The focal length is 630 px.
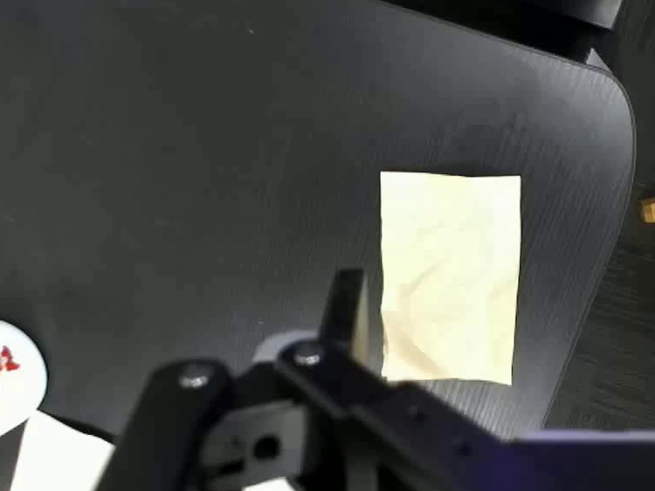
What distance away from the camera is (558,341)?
0.488m

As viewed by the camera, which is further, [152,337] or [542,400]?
[152,337]

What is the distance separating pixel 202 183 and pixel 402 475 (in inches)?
18.01

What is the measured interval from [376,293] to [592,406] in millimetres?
1147

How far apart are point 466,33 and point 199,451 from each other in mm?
419

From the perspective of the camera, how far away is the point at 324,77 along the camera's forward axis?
48.1 centimetres

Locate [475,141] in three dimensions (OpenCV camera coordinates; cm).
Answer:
(11.2, -7.9, 46.6)

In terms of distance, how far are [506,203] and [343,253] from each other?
0.443 feet

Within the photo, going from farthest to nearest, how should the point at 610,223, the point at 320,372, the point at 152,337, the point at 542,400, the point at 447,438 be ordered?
the point at 152,337, the point at 542,400, the point at 610,223, the point at 320,372, the point at 447,438

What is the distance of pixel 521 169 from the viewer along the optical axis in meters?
0.463

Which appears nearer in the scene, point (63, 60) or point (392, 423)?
point (392, 423)

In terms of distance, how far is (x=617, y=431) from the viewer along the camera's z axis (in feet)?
4.718

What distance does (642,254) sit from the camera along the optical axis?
1336mm

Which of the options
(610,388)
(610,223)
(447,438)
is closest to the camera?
(447,438)

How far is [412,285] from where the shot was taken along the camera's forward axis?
0.502 m

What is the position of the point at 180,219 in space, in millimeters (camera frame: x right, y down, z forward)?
(-117, -22, 534)

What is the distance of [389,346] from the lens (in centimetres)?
50.8

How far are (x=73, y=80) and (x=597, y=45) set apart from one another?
43.48 inches

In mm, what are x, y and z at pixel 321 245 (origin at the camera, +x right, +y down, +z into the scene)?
(-4, 0, 513)

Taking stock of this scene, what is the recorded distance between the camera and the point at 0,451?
630mm

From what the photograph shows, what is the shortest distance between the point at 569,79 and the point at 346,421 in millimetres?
412

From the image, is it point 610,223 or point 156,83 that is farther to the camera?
point 156,83

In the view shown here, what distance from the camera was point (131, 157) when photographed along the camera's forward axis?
0.530 meters
